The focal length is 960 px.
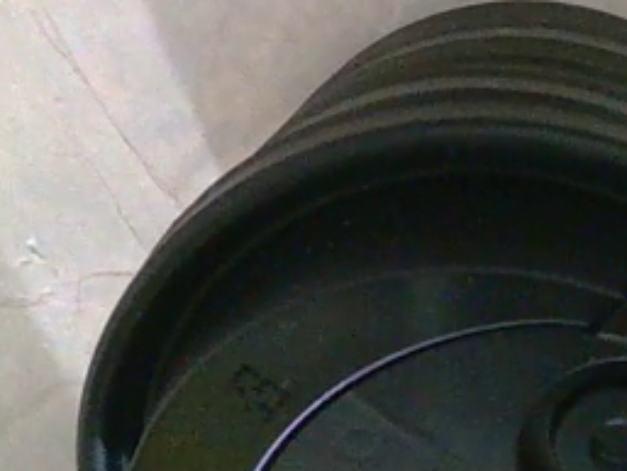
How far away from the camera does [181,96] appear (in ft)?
0.543

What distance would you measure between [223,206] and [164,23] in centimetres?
7.4

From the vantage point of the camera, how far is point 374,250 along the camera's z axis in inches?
3.36

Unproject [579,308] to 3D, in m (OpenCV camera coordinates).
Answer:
(0.022, 0.006, 0.079)

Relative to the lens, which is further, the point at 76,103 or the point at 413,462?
the point at 76,103

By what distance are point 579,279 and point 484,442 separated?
0.018 meters

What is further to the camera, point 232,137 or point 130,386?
point 232,137

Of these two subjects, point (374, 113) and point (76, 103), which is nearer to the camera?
point (374, 113)

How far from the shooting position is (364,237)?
88 millimetres

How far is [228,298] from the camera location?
0.094 m

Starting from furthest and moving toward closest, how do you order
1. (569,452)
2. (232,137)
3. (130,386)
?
(232,137) → (130,386) → (569,452)

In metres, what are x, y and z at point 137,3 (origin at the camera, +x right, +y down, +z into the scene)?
(-0.028, -0.038, 0.161)

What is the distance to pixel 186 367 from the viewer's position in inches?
3.60

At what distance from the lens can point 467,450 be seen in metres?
0.086

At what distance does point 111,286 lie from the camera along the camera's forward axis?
0.603 ft

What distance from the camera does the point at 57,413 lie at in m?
0.198

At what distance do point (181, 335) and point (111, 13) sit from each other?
0.081 metres

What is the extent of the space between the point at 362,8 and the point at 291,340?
0.081 metres

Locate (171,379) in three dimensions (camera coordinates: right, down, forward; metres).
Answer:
(-0.013, 0.014, 0.094)

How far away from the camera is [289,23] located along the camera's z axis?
0.156 meters

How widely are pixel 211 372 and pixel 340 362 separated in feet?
0.040

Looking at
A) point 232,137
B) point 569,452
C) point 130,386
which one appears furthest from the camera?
point 232,137
